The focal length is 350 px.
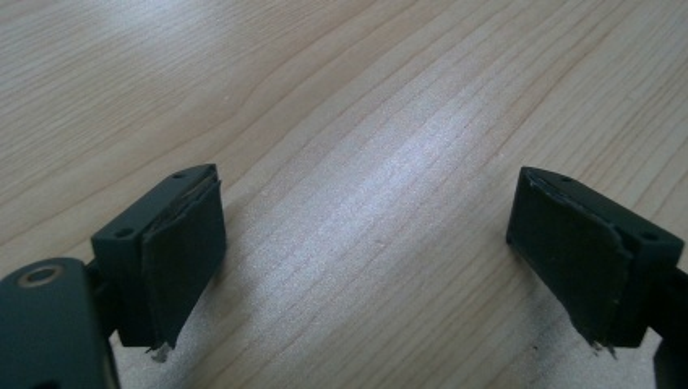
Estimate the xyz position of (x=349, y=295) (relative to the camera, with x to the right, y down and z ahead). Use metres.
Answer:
(0.001, 0.028, 0.097)

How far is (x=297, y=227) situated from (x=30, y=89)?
10.8 cm

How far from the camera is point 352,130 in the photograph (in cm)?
11.9

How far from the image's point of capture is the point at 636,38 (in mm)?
140

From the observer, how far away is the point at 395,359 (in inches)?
3.58

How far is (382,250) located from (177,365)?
0.202 ft

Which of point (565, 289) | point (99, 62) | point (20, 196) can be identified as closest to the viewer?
point (565, 289)

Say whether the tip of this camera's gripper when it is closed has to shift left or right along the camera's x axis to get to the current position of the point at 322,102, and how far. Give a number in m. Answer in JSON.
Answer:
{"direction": "left", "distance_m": 0.018}

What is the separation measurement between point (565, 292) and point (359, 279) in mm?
50

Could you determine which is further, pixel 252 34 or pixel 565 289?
pixel 252 34

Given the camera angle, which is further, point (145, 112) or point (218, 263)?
point (145, 112)

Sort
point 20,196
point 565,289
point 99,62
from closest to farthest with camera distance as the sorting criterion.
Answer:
point 565,289 → point 20,196 → point 99,62

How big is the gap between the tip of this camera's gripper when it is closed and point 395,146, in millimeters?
20

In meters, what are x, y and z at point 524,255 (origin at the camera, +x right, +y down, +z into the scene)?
(0.049, 0.016, 0.095)

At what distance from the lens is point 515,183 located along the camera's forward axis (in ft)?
0.369

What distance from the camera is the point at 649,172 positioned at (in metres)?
0.115

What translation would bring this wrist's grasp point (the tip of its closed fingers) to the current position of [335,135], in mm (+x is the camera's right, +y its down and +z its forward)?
(-13, -22, 6)

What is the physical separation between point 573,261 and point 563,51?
0.332ft

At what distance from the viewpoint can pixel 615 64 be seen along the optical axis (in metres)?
0.134

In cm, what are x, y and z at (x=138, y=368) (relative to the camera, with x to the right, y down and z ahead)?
(-5.2, 4.4, 8.8)

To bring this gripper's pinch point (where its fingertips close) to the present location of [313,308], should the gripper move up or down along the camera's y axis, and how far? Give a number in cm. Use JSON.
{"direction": "down", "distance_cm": 2.9}

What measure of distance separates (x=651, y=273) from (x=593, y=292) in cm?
1.0

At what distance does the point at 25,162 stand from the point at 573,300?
15.8cm

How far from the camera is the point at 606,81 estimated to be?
0.130m

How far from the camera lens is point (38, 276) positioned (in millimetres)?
62

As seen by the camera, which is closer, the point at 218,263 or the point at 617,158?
the point at 218,263

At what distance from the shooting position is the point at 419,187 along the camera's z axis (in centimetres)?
11.1
